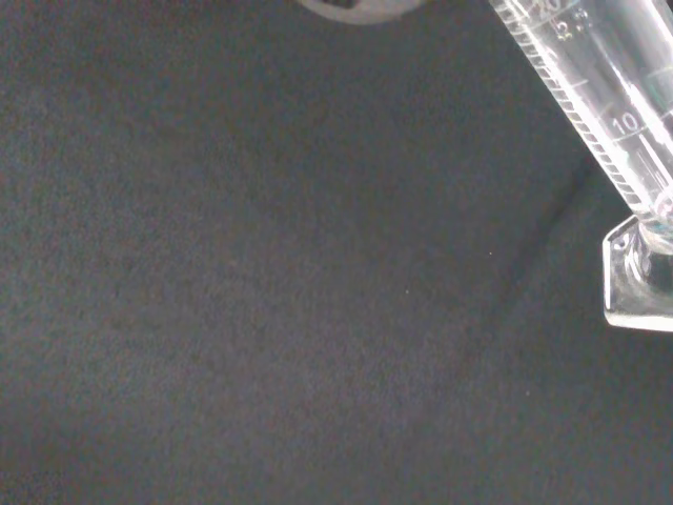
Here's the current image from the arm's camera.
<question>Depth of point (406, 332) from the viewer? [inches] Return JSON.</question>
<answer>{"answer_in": 12.1}</answer>
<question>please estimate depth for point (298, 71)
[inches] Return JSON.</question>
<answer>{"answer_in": 10.6}</answer>
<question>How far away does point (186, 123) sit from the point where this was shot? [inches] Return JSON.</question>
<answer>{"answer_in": 10.6}</answer>
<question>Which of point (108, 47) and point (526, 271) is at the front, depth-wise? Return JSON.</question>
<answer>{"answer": "point (108, 47)"}</answer>
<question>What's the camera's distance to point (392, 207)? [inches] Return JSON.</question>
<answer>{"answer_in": 11.4}</answer>
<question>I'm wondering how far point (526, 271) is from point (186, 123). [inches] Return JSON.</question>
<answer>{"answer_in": 6.7}</answer>
